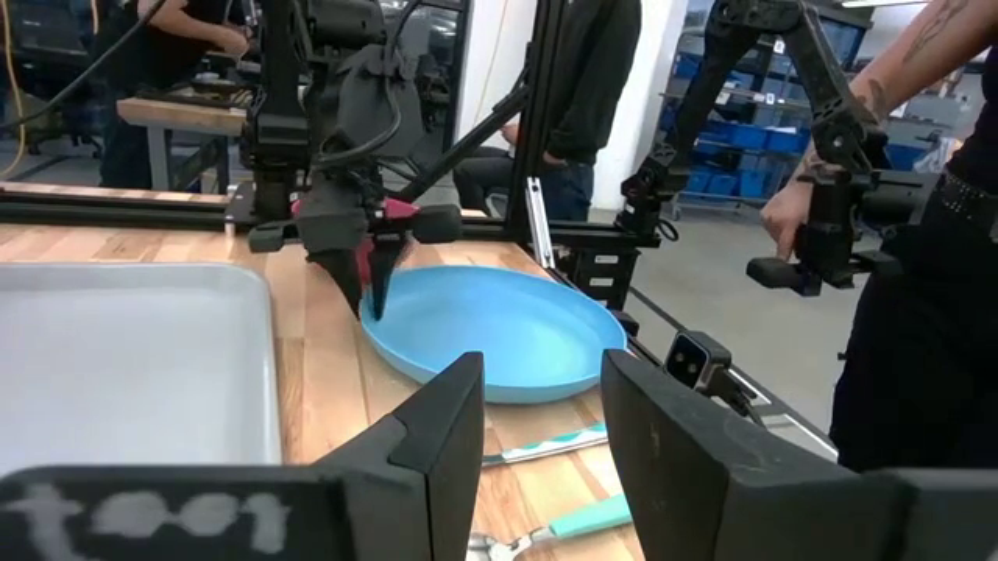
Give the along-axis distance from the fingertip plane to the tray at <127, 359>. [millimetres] I'd say 245 millimetres.
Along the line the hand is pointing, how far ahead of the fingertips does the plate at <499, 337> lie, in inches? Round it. Approx. 14 inches.
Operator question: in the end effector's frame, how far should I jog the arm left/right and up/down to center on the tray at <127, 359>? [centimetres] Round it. The alignment correction needed for the tray at <127, 359> in the gripper frame is 30 centimetres to the left and 13 centimetres down.
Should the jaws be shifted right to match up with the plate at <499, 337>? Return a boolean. False
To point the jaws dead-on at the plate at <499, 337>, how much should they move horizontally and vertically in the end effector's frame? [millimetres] To center the plate at <499, 337> on the tool axis, the gripper moves 15 millimetres to the left and 169 millimetres down.
